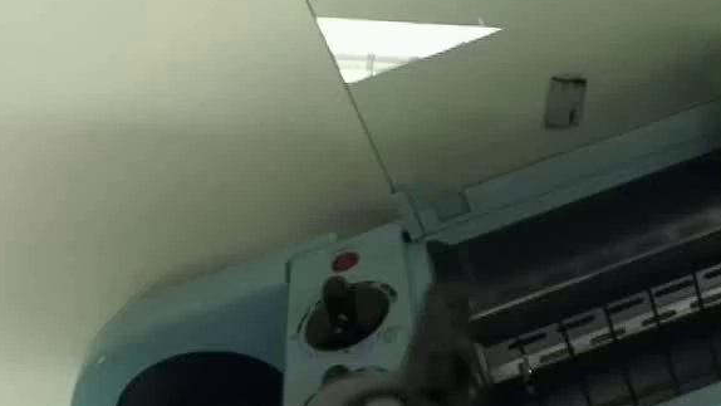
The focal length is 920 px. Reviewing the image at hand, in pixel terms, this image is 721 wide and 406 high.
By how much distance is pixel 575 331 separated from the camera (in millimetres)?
381

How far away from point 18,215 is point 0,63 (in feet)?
0.257

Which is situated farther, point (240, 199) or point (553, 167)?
point (240, 199)

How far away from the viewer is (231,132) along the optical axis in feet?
1.476

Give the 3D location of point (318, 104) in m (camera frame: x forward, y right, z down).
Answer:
(0.443, -0.019, -0.046)

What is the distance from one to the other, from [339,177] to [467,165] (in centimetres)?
6.4

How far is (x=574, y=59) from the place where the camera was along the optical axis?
43.3 cm

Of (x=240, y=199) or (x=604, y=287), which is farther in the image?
(x=240, y=199)

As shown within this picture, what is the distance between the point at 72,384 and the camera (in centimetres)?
52.9

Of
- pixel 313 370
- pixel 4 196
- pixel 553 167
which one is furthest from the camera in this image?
pixel 4 196

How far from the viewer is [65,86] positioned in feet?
1.429

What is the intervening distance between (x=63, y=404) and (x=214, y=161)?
0.573 feet

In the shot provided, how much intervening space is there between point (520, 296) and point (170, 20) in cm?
19.2

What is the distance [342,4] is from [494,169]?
0.375 ft

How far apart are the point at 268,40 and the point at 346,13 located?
0.121 ft

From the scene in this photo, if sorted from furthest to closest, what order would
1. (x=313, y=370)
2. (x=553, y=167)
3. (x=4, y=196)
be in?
1. (x=4, y=196)
2. (x=553, y=167)
3. (x=313, y=370)

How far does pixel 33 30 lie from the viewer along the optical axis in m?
0.422

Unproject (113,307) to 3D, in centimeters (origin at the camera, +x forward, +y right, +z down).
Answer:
(50.3, -12.3, 5.3)

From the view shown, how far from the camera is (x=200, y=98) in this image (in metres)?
0.440

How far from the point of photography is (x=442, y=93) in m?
0.441

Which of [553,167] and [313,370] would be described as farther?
[553,167]

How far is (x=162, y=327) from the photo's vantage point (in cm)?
47.3

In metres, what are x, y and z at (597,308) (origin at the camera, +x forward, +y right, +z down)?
(0.382, 0.100, 0.045)
